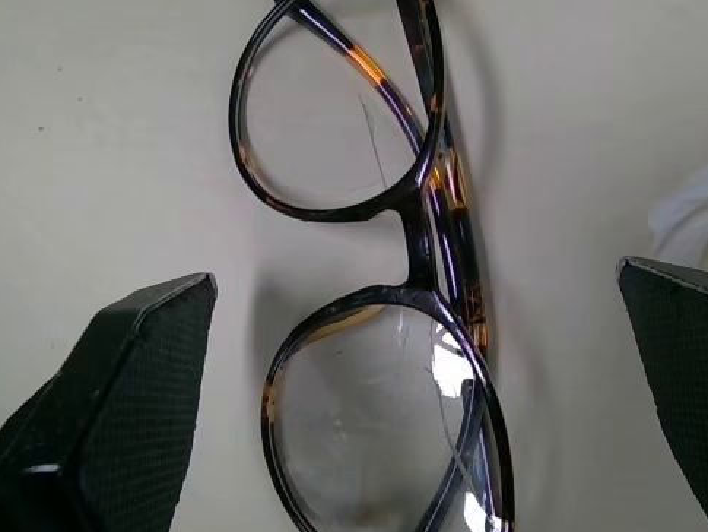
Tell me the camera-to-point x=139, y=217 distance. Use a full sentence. Point x=139, y=217 lies at roughly 5.0 inches from the camera.
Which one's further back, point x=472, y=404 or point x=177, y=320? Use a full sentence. Of point x=472, y=404 and point x=177, y=320, the one sitting further away is point x=472, y=404.
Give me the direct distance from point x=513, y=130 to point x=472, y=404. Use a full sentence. The real-world distance between point x=513, y=130 and point x=472, y=404 is approximately 2.4 inches.
